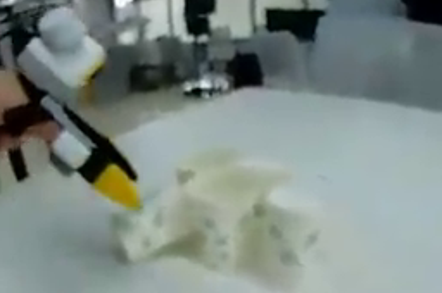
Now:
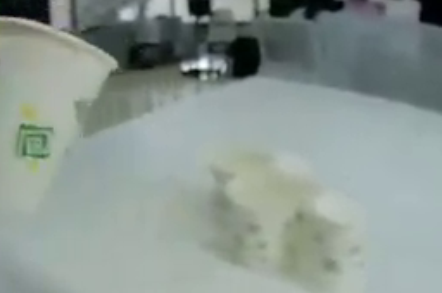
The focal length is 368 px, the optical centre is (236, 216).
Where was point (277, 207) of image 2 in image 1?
[235, 202]
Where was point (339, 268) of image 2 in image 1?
[296, 259]
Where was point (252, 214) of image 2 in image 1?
[209, 209]
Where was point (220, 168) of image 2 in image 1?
[182, 168]
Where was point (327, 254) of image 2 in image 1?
[283, 246]
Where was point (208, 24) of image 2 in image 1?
[206, 43]
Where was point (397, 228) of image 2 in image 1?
[375, 221]
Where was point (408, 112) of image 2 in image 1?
[397, 111]
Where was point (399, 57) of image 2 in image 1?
[386, 57]
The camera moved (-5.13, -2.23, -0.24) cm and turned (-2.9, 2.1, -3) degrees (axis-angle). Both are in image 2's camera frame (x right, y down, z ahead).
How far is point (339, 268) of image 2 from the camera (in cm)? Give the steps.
In image 1: (296, 259)
Lens distortion: small
Without the rotation = (296, 259) rotated by (2.9, -2.1, 3) degrees = (280, 243)
Disparity in x = 280 - 339 = -59 px
Pixels from centre = 280 - 236 = 44 px
Depth = (focal length × move right - pixels from centre × move ahead) / disparity = (368 × (-5.13) - 44 × (-0.24)) / (-59) = (-1887.84 - (-10.56)) / (-59) = -1877.28 / (-59) = 31.8 cm
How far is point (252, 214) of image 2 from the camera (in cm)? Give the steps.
In image 1: (209, 209)
Lens distortion: small
Without the rotation = (209, 209) rotated by (2.9, -2.1, 3) degrees = (196, 189)
Disparity in x = 196 - 252 = -56 px
Pixels from centre = 196 - 236 = -40 px
Depth = (focal length × move right - pixels from centre × move ahead) / disparity = (368 × (-5.13) - (-40) × (-0.24)) / (-56) = (-1887.84 - 9.6) / (-56) = -1897.44 / (-56) = 33.9 cm
